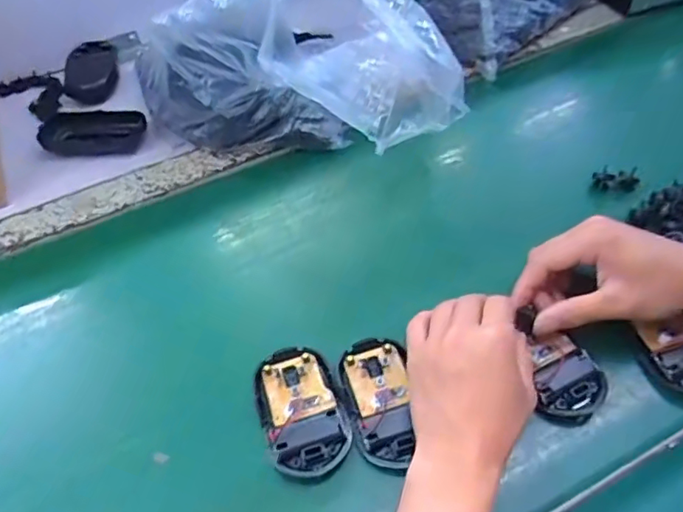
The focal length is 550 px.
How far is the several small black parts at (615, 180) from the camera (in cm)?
50.7
